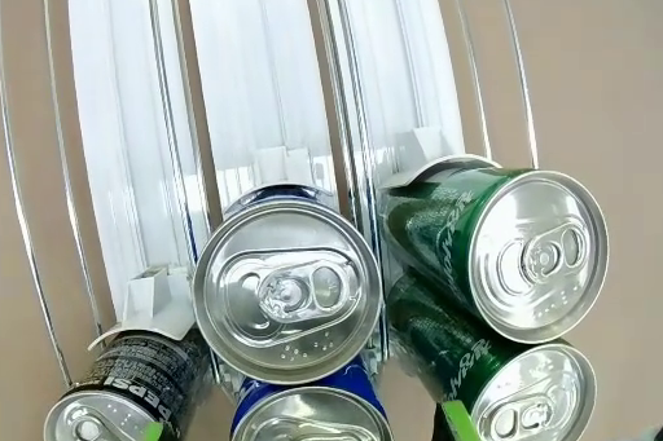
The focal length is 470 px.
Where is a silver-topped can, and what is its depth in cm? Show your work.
Position in the image: (286, 282)
Opposite edges: (225, 221), (346, 361)
Span in pixels = √((346 − 225)² + (361 − 221)²) = 185 px
Physical span ≈ 5.0 cm
Distance = focal length × physical span ÷ span in pixels = 470 × 5.0 ÷ 185 = 12.7 cm
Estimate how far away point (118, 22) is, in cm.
22.9
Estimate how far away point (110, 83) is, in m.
0.237
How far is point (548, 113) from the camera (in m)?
0.240
